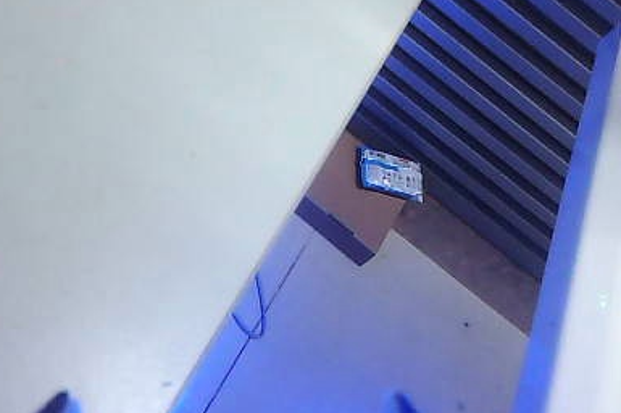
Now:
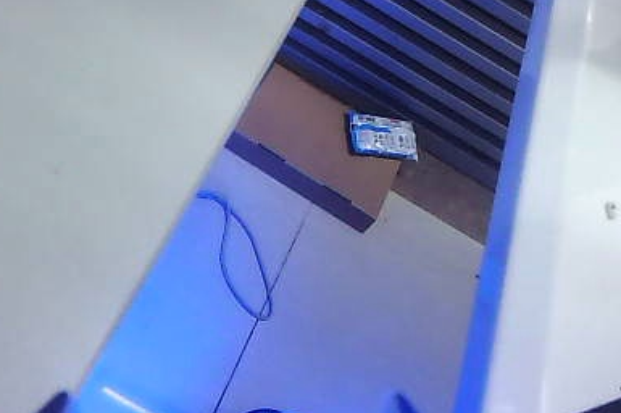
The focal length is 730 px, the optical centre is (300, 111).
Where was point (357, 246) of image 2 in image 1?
[353, 278]
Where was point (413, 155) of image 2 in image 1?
[418, 196]
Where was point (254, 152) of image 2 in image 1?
hidden
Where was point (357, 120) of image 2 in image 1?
[367, 154]
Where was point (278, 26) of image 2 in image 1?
[379, 50]
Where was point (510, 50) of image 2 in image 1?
[527, 107]
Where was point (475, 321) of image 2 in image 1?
[534, 346]
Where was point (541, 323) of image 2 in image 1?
[598, 354]
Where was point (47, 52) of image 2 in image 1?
[186, 45]
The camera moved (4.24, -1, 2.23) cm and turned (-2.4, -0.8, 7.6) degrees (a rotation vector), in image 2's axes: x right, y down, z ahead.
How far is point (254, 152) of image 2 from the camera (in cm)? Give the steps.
Same point in image 1: hidden, so can't triangulate
Depth ≈ 112.6 cm
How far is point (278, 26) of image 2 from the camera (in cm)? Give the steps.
Same point in image 1: (379, 50)
Lens distortion: small
Without the rotation = (379, 50) rotated by (2.4, 0.8, -7.6) degrees = (379, 8)
Parallax in x = 379 - 278 = 101 px
Pixels from centre = 379 - 300 = 79 px
Depth = (focal length * move right - pixels from centre * move ahead) / parallax = (730 * 4.24 - 79 * 2.23) / 101 = (3095.2 - 176.17) / 101 = 2919.03 / 101 = 28.9 cm
